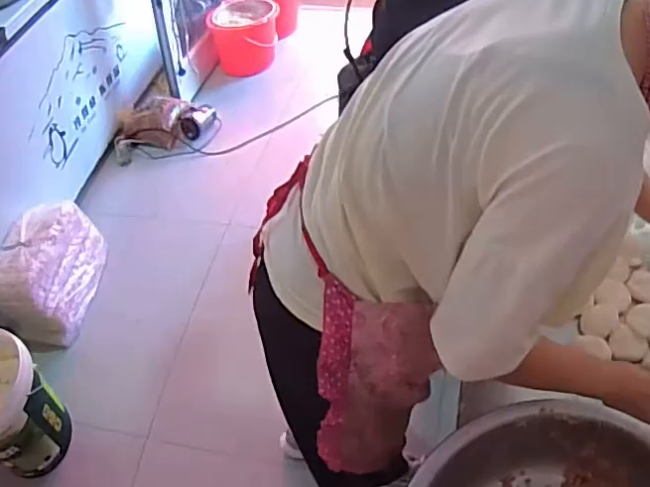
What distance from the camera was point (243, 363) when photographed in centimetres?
175.1

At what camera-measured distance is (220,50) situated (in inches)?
99.71

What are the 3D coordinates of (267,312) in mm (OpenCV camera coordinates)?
(-80, 95, 856)

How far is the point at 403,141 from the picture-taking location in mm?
569

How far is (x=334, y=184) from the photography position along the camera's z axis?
670 millimetres

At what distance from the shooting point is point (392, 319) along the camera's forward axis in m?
0.69

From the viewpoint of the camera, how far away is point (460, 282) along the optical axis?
0.58m

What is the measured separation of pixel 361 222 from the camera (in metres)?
0.64

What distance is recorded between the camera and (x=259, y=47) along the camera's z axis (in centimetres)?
257.1

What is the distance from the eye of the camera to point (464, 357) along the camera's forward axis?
1.974 ft
